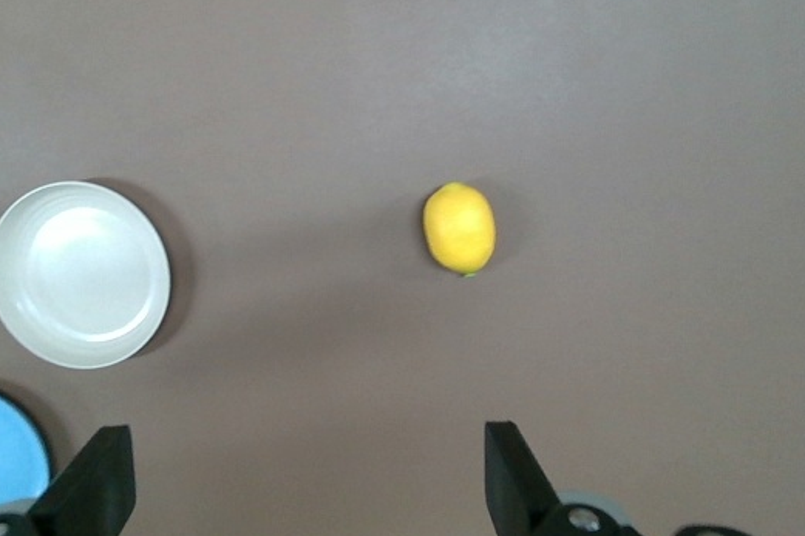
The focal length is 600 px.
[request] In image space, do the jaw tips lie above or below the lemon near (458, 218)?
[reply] In the 2D image, the jaw tips are below the lemon near (458, 218).
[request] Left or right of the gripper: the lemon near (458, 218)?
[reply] Confirmed: right.
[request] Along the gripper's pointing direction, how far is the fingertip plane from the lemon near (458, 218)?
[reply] Approx. 38.0 centimeters.
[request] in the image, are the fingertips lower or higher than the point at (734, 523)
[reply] In the image, the fingertips appear higher than the point at (734, 523).
